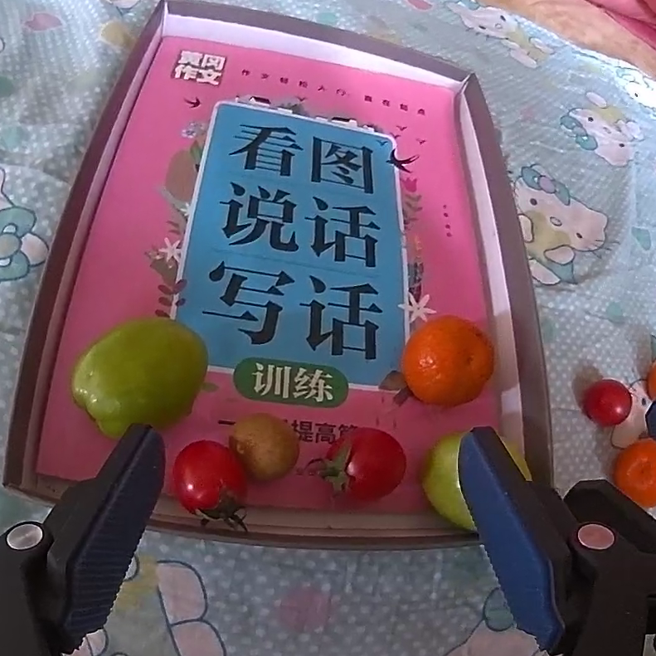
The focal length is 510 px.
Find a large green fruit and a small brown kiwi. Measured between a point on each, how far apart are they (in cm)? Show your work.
Large green fruit: pixel (138, 376), depth ≈ 17.1 cm
Small brown kiwi: pixel (263, 443), depth ≈ 18.6 cm
Gap in the image plane ≈ 5.0 cm
Depth gap = 18.6 - 17.1 = 1.5 cm
Total distance = sqrt(gap in the image plane^2 + depth gap^2) = sqrt(5.0^2 + 1.5^2) = 5.2 cm
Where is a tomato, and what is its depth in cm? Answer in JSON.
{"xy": [207, 476], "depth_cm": 17.1}
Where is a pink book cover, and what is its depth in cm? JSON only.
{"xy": [128, 263], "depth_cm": 22.7}
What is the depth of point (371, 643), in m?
0.181
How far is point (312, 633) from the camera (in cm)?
17.9
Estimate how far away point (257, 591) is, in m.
0.183
